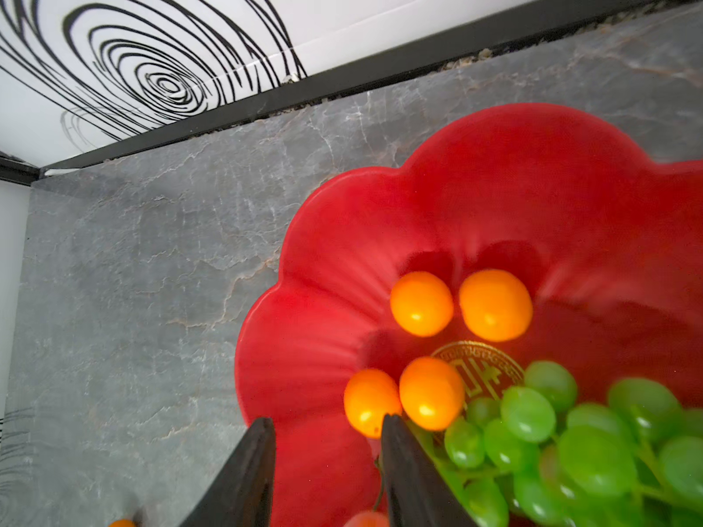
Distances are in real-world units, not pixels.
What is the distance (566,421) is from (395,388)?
3.00 inches

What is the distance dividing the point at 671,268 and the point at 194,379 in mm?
313

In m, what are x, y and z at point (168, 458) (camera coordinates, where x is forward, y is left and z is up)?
(0.264, 0.173, -0.172)

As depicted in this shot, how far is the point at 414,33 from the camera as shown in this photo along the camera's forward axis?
216 millimetres

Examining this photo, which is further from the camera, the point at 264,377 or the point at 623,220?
the point at 264,377

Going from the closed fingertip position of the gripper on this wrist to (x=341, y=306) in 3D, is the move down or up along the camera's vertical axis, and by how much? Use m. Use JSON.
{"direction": "up", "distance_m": 0.025}

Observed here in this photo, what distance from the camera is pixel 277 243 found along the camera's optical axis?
0.233m

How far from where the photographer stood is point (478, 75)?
0.599 ft

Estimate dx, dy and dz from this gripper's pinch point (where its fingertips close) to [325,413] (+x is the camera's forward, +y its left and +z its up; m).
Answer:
(0.091, 0.008, -0.038)

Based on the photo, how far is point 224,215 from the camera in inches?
10.19

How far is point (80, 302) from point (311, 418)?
1.216 feet

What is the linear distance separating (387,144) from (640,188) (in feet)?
0.418

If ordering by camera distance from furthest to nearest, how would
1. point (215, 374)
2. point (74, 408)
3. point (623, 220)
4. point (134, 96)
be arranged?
point (74, 408) → point (134, 96) → point (215, 374) → point (623, 220)

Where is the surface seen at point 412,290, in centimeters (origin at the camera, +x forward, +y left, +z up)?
(15.8, -3.1, -1.3)

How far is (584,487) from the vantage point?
102 millimetres

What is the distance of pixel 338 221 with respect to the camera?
16.3cm

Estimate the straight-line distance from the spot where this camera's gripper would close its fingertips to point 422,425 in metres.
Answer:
0.079

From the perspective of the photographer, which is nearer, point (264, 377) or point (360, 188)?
point (360, 188)

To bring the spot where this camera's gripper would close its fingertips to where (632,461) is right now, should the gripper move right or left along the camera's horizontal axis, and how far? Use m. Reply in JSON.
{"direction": "right", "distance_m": 0.094}

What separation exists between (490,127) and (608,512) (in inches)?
5.39

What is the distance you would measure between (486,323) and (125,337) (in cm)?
35.6

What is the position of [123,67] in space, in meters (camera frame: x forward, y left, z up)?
(0.264, 0.220, 0.177)

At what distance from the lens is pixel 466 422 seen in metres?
0.146

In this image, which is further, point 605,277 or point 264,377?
point 264,377

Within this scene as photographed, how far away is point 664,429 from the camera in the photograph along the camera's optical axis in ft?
0.357

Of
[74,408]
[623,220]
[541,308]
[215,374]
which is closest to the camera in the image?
[623,220]

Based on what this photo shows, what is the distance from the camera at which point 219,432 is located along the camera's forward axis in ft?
0.792
